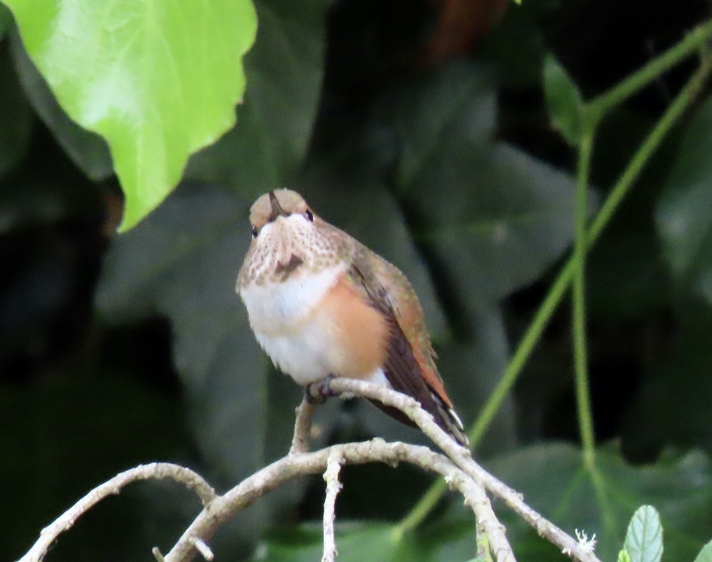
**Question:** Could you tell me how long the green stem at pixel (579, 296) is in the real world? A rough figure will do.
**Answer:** 80 mm.

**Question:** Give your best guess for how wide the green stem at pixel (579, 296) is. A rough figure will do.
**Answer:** 3 mm.

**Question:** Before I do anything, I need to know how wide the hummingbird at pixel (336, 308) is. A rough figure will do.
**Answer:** 29 mm.

